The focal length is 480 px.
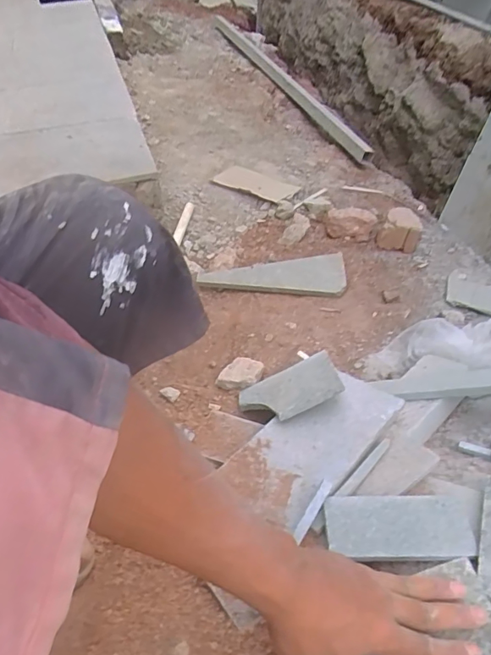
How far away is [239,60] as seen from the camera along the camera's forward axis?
2.264 meters

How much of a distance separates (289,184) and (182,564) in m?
1.063

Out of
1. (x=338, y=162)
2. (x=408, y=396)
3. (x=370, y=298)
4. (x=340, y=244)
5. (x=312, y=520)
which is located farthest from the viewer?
(x=338, y=162)

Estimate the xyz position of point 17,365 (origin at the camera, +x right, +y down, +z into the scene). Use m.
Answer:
(-0.069, 0.011, 0.144)

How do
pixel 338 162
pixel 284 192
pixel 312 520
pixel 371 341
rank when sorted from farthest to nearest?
pixel 338 162 > pixel 284 192 > pixel 371 341 > pixel 312 520

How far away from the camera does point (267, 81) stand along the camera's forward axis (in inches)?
72.48

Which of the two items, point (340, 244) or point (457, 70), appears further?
point (457, 70)

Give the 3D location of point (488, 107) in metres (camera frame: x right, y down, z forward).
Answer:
(0.847, -0.770, 1.667)

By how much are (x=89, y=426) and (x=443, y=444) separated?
23.63 inches

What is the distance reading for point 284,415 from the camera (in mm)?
616

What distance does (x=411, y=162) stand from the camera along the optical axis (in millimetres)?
2167

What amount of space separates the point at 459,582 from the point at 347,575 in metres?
0.112

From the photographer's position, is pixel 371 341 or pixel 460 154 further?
pixel 460 154

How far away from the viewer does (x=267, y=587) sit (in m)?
0.329

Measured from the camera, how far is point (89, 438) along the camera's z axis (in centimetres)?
16.4

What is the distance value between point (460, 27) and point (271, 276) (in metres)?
1.682

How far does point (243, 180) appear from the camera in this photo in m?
1.214

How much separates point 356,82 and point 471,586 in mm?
2546

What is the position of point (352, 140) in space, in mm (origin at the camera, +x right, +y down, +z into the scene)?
(312, -543, 1390)

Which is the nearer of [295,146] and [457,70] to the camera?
[295,146]

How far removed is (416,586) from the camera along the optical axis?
15.85 inches

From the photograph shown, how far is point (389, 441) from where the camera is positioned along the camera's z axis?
60.2 cm

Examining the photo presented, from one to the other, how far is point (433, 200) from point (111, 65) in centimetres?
140.9
